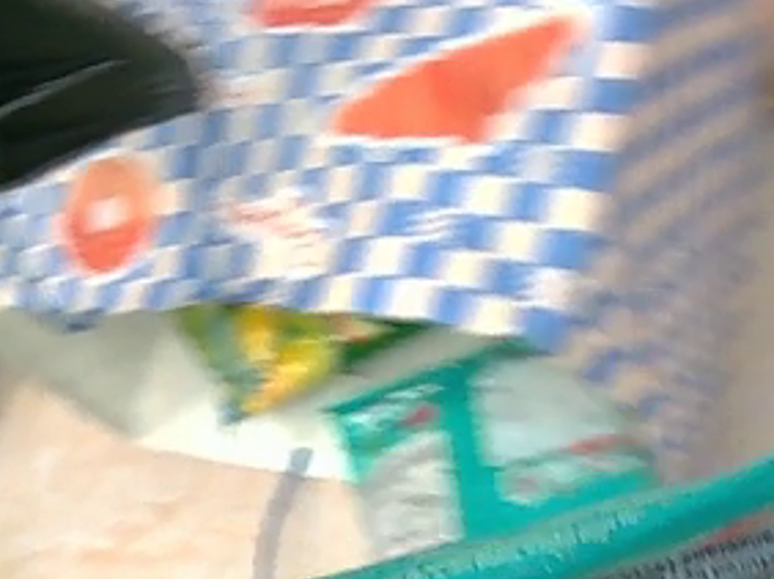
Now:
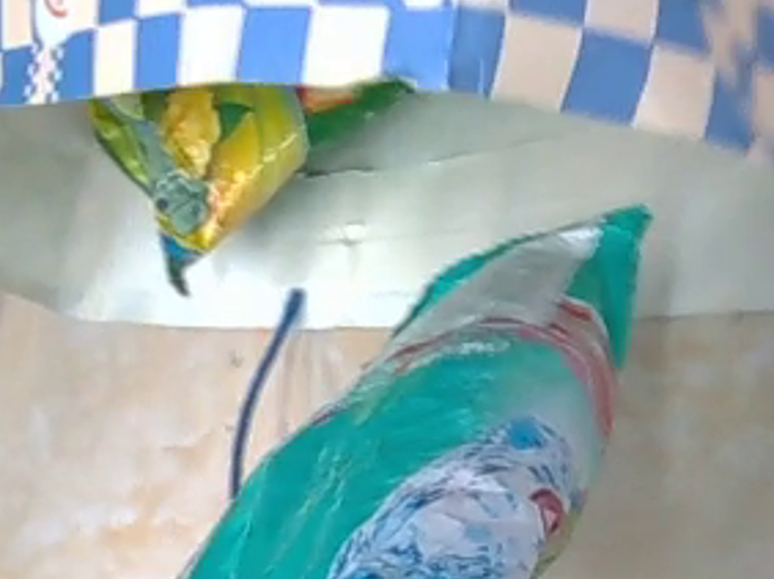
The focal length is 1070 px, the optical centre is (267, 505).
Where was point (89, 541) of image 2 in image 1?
[72, 555]
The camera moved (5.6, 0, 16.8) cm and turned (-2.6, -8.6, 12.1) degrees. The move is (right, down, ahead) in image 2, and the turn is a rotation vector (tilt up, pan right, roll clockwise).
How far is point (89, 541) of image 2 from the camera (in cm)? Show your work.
In image 1: (72, 555)
Lens distortion: small
Corrected for the turn = (72, 555) rotated by (2.6, 8.6, -12.1) degrees = (243, 529)
Disparity in x = 243 - 89 = 154 px
Pixels from centre = 243 - 267 = -24 px
Depth = (focal length * move right - pixels from centre * move ahead) / disparity = (1070 * 5.6 - (-24) * 16.8) / 154 = (5992 - (-403.2)) / 154 = 6395.2 / 154 = 41.5 cm
